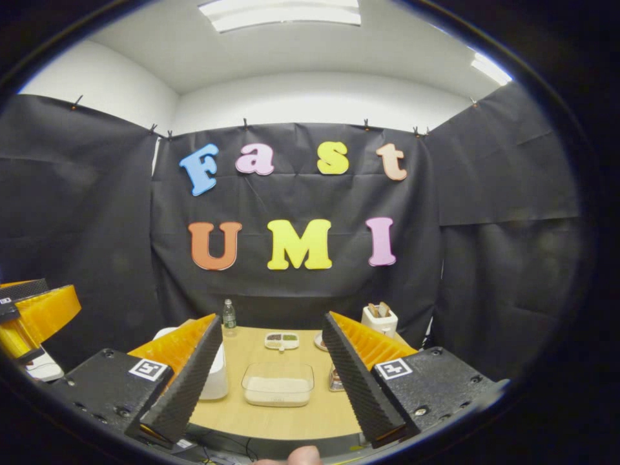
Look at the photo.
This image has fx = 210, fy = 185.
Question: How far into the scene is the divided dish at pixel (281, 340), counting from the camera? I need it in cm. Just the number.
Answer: 85.5

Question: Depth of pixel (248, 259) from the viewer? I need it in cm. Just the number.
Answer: 110.8

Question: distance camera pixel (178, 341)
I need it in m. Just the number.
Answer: 0.085

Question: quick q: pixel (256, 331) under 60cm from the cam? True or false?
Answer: False.

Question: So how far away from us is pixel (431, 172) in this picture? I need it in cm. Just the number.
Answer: 127.6

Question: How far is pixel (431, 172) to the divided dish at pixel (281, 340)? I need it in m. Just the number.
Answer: 1.539

